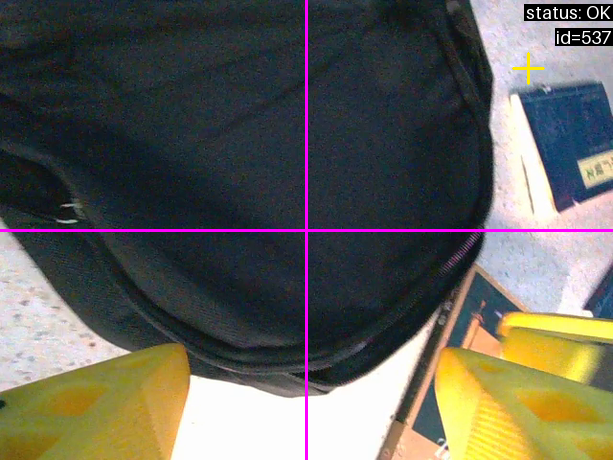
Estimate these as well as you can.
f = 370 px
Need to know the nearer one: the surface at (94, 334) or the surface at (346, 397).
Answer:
the surface at (94, 334)
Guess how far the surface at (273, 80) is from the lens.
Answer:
8.7 in
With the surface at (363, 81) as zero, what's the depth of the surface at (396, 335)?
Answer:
-2.1 in
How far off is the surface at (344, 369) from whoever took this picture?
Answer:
6.8 in
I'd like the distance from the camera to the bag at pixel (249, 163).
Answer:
8.3 in
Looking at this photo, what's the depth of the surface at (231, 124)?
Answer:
8.3 in
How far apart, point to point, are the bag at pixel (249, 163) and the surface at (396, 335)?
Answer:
4.8 in
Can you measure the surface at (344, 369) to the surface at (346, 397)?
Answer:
4.4 in
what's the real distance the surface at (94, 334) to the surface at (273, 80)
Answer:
6.9 in
